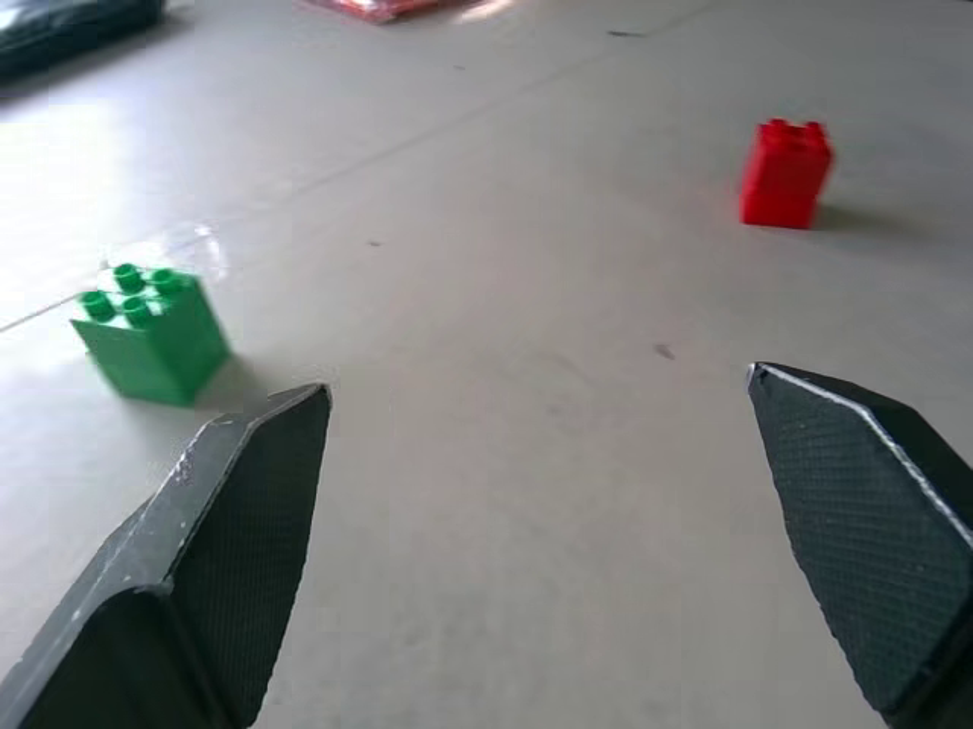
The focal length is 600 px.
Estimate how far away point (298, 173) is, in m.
0.33
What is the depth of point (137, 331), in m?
0.19
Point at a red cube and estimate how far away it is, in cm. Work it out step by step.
Pixel: (788, 166)
Edge pixels: (771, 225), (800, 126)
Span in pixels = √((800 - 771)² + (225 - 126)²) = 103 px
Real span ≈ 4.4 cm
Distance = focal length · real span / span in pixels = 600 · 4.4 / 103 = 25.6 cm
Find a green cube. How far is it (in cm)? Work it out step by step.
Pixel: (149, 333)
Edge pixels: (114, 268), (194, 398)
Span in pixels = √((194 - 114)² + (398 - 268)²) = 153 px
Real span ≈ 5.2 cm
Distance = focal length · real span / span in pixels = 600 · 5.2 / 153 = 20.4 cm
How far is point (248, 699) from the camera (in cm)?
6.8
